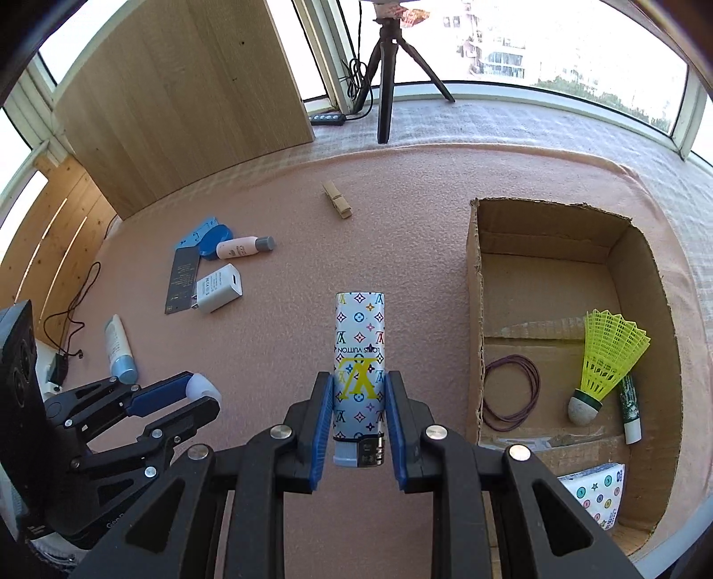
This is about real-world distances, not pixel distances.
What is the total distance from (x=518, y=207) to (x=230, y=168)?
424mm

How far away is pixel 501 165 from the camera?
25.3cm

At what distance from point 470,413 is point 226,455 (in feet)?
0.409

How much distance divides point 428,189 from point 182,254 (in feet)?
0.998

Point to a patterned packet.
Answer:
(597, 495)

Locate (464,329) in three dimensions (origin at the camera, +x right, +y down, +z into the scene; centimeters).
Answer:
(7.9, 1.4, 19.4)

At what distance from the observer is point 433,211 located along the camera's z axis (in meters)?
0.244

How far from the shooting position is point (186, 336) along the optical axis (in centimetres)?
25.2

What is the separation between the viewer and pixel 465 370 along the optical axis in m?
0.183

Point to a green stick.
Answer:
[631,414]

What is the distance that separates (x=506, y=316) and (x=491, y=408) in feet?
0.222

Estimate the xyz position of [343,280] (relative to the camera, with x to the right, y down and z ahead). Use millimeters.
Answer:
(-12, -25, 233)

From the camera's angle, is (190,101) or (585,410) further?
(190,101)

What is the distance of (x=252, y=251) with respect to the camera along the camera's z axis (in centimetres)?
26.4

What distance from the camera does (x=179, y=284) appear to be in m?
0.282

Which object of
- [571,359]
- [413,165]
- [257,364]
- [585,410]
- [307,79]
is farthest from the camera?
[307,79]

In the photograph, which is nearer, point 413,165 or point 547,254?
point 547,254

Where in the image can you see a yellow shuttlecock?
(611, 352)

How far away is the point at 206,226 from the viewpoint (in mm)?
314

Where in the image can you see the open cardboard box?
(475, 290)

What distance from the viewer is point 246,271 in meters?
0.265
